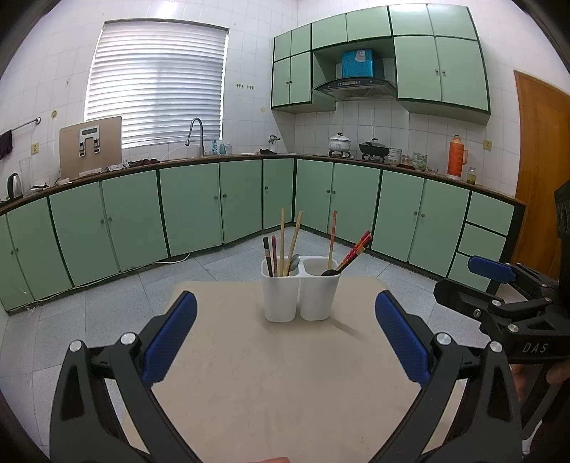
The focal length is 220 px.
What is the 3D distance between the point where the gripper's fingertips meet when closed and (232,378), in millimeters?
276

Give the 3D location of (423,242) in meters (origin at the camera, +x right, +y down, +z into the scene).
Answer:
(1.041, 0.065, 1.435)

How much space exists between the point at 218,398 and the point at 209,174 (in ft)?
5.078

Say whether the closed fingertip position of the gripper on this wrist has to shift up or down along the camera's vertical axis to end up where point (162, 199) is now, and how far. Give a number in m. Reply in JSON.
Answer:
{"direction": "up", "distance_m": 0.280}

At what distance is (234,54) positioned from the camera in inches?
69.92

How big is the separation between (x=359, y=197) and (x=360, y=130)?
904 millimetres

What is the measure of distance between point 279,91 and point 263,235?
1700 mm

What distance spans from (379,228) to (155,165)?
1.773 m

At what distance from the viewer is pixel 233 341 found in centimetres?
37.5

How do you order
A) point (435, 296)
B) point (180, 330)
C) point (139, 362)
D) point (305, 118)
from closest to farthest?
1. point (139, 362)
2. point (180, 330)
3. point (435, 296)
4. point (305, 118)

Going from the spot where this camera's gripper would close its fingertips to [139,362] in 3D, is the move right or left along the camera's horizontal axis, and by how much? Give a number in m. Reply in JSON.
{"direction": "left", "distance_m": 0.058}

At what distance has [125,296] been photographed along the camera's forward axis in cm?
111.3

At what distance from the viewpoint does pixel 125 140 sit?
1.405 meters

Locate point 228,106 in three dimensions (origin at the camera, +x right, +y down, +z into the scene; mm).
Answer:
(-623, -1359, 2004)

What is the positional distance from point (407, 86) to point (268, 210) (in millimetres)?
1708

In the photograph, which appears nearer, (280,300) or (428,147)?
(280,300)

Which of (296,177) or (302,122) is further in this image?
(302,122)

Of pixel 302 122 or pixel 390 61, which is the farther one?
pixel 302 122

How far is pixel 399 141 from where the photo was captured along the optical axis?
1828 mm

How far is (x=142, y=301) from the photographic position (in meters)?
1.104

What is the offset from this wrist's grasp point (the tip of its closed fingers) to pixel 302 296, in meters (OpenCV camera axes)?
(0.031, 0.089, 0.292)

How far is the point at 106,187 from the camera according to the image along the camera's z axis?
3.425 ft

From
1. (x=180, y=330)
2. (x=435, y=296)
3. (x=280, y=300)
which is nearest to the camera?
(x=180, y=330)

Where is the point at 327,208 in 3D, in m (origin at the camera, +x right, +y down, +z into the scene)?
(0.388, -0.239, 2.040)

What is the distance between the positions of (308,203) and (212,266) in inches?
44.91

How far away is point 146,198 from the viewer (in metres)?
1.279

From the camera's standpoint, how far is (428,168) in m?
1.630
